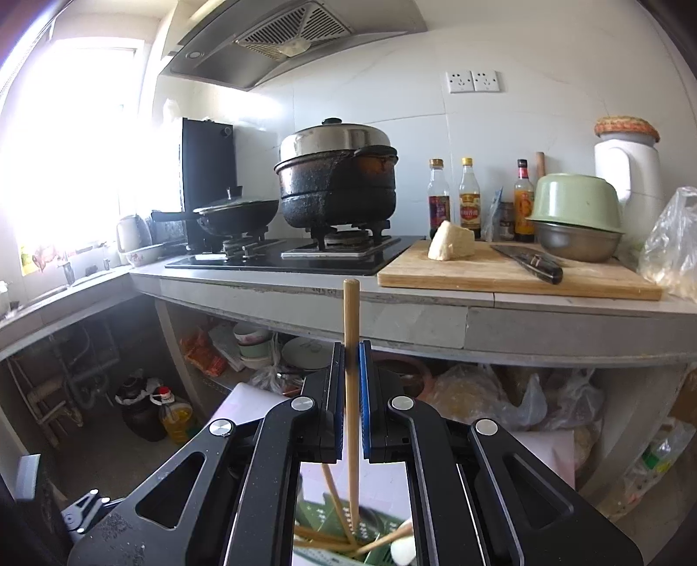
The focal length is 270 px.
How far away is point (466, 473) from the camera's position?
0.199 feet

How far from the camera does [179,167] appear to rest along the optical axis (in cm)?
86.4

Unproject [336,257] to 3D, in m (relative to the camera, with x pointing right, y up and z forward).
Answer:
(-0.040, 0.058, 0.531)

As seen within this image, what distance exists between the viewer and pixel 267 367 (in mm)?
780

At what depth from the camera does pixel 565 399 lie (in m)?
0.418

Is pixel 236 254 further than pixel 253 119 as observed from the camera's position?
No

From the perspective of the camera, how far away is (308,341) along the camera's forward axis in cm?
91.1

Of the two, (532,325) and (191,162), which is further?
(191,162)

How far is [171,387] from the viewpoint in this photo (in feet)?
3.198

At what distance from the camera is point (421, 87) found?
0.696 meters

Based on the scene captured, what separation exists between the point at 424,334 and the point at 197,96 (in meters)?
1.841

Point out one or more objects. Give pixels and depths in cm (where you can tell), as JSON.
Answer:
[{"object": "chopstick", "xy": [350, 383]}, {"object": "blackened pot", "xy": [337, 183], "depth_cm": 48.7}, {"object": "gas hob", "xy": [301, 255], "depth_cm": 57.1}]

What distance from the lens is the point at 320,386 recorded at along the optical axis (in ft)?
0.301

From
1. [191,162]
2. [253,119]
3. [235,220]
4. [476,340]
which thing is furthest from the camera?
[253,119]

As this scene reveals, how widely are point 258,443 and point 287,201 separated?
54.9 cm

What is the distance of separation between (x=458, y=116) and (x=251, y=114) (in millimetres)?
936

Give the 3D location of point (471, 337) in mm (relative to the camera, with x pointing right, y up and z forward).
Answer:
(141, -62, 302)

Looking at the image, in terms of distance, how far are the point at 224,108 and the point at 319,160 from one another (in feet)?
3.736
